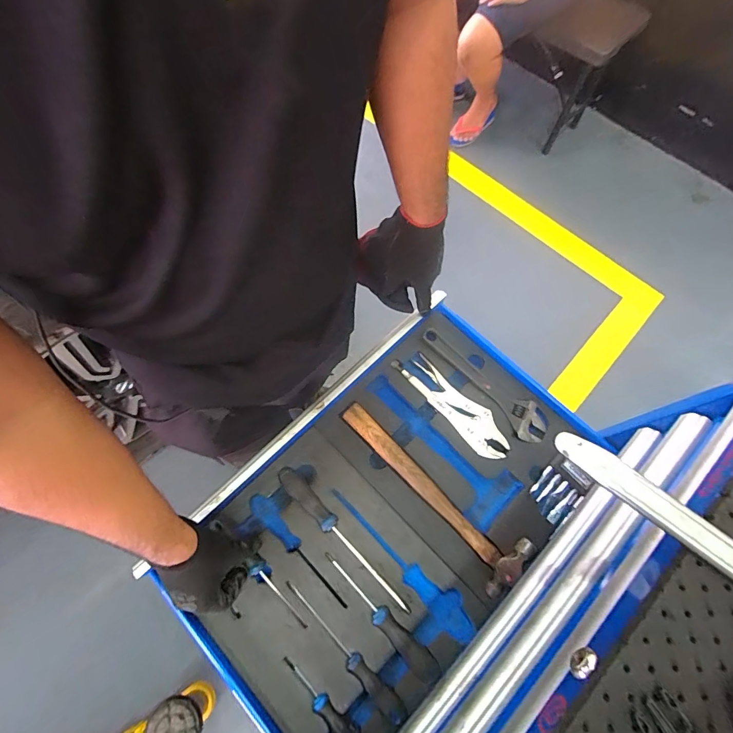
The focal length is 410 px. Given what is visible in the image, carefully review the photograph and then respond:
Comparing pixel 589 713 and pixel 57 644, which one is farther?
pixel 57 644

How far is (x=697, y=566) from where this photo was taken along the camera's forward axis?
291mm

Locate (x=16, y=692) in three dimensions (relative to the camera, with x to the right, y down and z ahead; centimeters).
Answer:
(-92.9, 86.4, 108.6)

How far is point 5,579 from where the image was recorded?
120.1cm

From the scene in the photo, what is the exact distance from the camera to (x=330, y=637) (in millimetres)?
544

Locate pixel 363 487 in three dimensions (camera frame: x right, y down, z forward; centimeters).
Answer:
(-0.4, 17.9, 60.4)

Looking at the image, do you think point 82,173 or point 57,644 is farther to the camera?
point 57,644

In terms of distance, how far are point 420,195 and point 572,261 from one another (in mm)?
1273

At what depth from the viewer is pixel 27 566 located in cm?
125.4

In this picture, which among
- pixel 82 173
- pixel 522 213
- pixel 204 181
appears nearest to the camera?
pixel 82 173

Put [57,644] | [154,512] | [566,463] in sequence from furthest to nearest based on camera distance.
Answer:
1. [57,644]
2. [566,463]
3. [154,512]

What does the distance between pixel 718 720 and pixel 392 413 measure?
17.79 inches

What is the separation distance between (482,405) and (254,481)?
14.38 inches

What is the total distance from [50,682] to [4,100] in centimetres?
156.4

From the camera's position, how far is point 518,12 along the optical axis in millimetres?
1458

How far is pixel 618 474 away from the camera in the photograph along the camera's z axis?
29.7 cm

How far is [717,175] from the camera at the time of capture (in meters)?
1.643

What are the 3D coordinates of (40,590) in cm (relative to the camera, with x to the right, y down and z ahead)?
(-98.6, 67.6, 123.8)

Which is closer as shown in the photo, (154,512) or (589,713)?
(589,713)

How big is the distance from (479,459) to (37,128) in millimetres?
613

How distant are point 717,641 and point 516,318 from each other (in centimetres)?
140.5

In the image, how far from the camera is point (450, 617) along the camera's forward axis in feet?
1.875

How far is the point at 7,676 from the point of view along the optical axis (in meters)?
1.098
